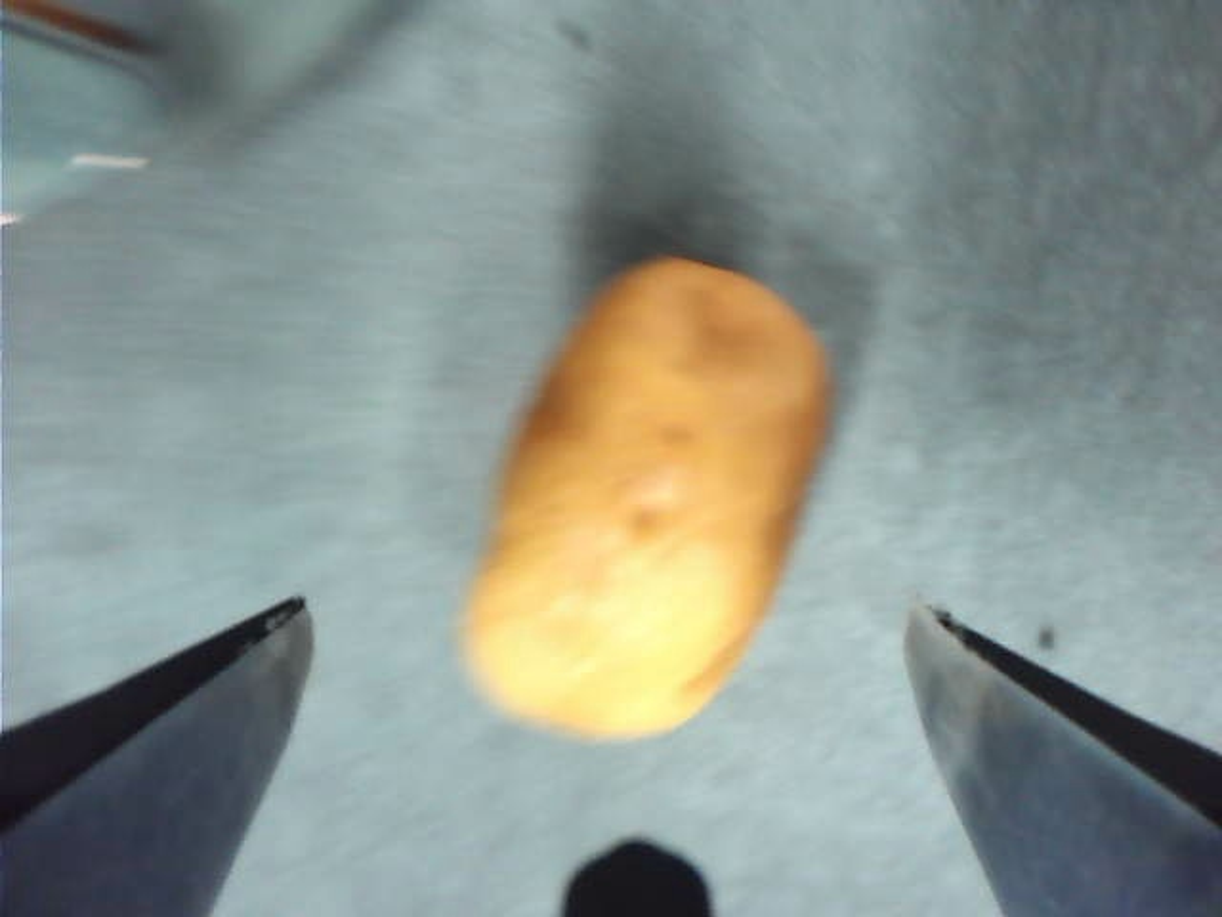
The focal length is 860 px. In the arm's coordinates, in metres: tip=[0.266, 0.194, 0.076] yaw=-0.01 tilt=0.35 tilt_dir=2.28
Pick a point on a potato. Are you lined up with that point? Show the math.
Potato: at (653, 501)
Going straight down, the gripper lands at: (646, 595)
Offset right in the picture: about 0.001 m
Offset up in the picture: about 0.017 m
Picture right, in the arm's axes = (cos(yaw), sin(yaw)) = (cos(-0.01), sin(-0.01)) = (1.000, -0.010)
Picture up, in the arm's axes = (-sin(yaw), cos(yaw)) = (0.010, 1.000)
Move = offset right * picture right + offset up * picture up = 0.001 * (1.000, -0.010) + 0.017 * (0.010, 1.000) = (0.001, 0.017) m
Goal = tip + move = (0.266, 0.194) + (0.001, 0.017) = (0.267, 0.211) m
Distance to move = sqrt(0.001^2 + 0.017^2) = 0.017 m
Lined up (within 0.02 m)? 0.017 < 0.02, so yes
